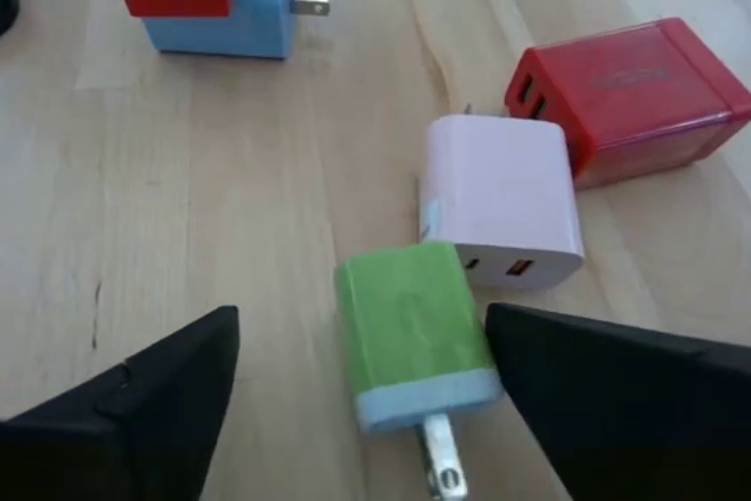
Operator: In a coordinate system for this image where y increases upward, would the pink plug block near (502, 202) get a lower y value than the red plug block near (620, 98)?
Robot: Yes
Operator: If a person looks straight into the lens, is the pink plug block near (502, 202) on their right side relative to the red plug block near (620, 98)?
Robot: Yes
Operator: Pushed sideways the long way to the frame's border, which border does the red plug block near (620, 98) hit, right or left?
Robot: Left
